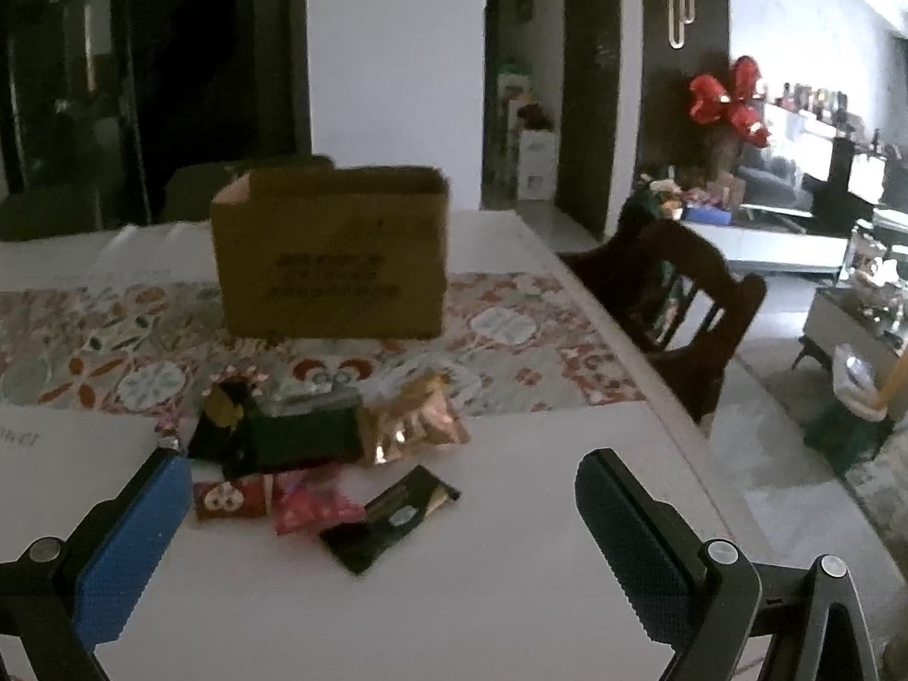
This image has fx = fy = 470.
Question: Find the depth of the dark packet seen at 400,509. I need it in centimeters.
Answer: 28.1cm

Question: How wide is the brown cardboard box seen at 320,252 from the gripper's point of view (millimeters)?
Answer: 225mm

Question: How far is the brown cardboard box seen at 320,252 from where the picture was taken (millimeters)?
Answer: 437mm

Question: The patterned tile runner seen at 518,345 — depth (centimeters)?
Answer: 46.9cm

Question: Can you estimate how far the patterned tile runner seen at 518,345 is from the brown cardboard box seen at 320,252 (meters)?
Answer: 0.221m

